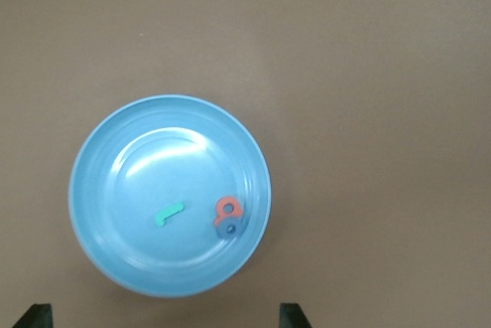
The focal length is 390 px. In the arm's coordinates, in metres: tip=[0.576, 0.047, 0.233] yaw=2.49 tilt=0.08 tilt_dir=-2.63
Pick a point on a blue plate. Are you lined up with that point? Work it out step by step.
Blue plate: pixel (169, 212)
Going straight down, the gripper lands at: (174, 224)
Offset right in the image ≈ -0.005 m
Offset up in the image ≈ 0.014 m
Image right, in the arm's axes = (cos(yaw), sin(yaw)) = (cos(2.49), sin(2.49)) = (-0.795, 0.606)
Image up, in the arm's axes = (-sin(yaw), cos(yaw)) = (-0.606, -0.795)
Move = offset right * image right + offset up * image up = -0.005 * (-0.795, 0.606) + 0.014 * (-0.606, -0.795) = (-0.005, -0.014) m
New position = tip + move = (0.576, 0.047) + (-0.005, -0.014) = (0.571, 0.033) m
Distance to move = sqrt((-0.005)^2 + (-0.014)^2) = 0.015 m
Lined up (within 0.02 m)? 0.015 < 0.02, so yes
